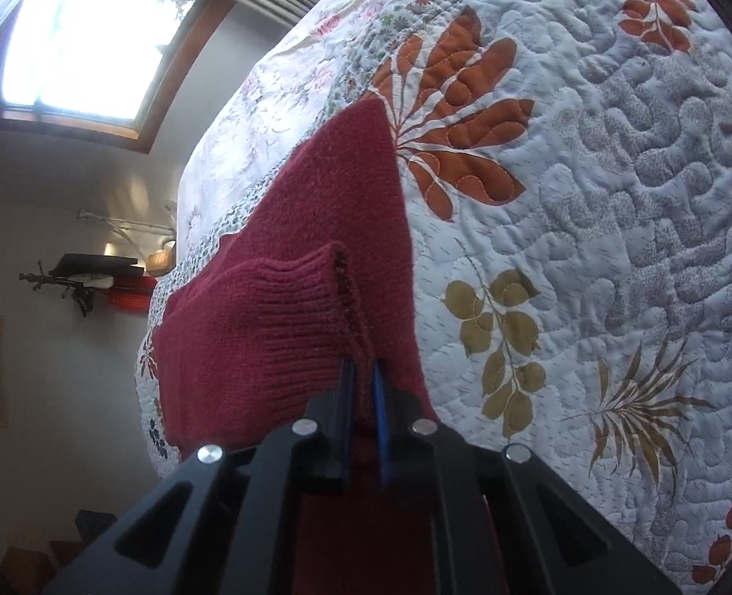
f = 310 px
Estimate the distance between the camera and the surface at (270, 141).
Depth: 650 mm.
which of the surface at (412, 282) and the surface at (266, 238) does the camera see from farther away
The surface at (266, 238) is the farther one.
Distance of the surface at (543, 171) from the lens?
129 mm.
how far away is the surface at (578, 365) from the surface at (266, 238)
Roughly 190 mm.
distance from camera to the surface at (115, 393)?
1726 mm from the camera.
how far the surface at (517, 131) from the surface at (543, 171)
They're about 26 mm apart.
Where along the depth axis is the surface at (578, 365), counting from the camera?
The camera is 136 mm from the surface at (578, 365).
